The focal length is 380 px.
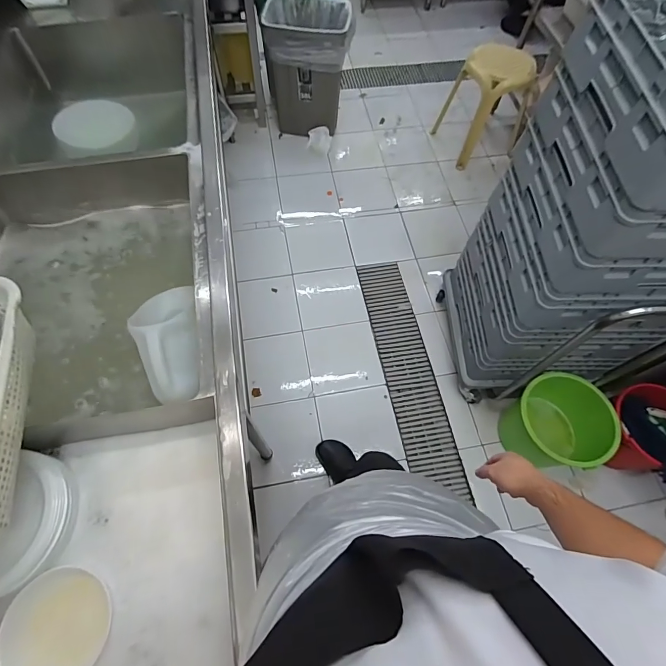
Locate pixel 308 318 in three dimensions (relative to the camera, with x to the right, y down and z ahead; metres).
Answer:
(-0.107, -0.066, 1.705)

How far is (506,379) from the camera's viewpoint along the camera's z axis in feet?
4.76

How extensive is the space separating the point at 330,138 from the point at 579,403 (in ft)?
5.73

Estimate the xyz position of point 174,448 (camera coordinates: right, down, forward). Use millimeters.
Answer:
(-313, 228, 746)

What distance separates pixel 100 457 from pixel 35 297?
431 millimetres

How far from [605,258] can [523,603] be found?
2.803 ft

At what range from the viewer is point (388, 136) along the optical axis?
7.306ft

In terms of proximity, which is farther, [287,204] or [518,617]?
[287,204]

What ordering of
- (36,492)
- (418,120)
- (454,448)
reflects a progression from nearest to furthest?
(36,492) < (454,448) < (418,120)

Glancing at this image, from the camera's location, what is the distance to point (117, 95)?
4.764 feet

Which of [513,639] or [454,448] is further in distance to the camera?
[454,448]

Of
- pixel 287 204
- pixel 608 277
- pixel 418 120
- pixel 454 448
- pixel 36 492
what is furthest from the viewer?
pixel 418 120

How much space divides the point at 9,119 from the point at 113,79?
0.48 metres

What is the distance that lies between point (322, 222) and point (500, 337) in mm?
1087

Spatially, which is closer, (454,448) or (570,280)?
(570,280)

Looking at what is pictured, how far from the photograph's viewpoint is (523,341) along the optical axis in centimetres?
115.7

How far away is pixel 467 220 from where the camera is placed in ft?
6.44

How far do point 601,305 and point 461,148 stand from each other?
1.45 metres

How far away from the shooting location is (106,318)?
90.5 cm

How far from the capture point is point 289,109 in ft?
6.62

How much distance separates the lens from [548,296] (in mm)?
957

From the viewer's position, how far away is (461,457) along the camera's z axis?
145.4cm

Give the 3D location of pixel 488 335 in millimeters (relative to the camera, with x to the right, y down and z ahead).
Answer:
(520, 8, 1292)
